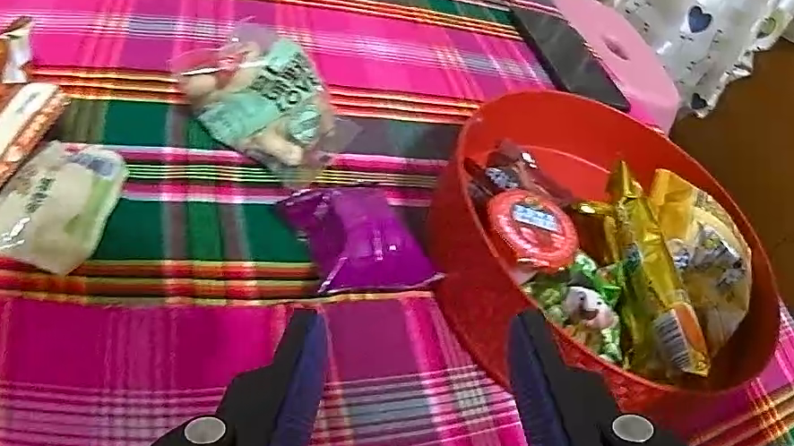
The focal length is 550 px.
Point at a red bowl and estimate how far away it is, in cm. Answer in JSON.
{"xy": [573, 135], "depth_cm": 37.5}
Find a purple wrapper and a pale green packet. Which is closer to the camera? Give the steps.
Purple wrapper: pixel (363, 244), depth ~ 23.6 cm
Pale green packet: pixel (45, 219), depth ~ 19.8 cm
Depths: 19.8 < 23.6
Closer: pale green packet
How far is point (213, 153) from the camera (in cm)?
28.6
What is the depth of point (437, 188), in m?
0.28
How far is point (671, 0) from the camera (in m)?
0.87
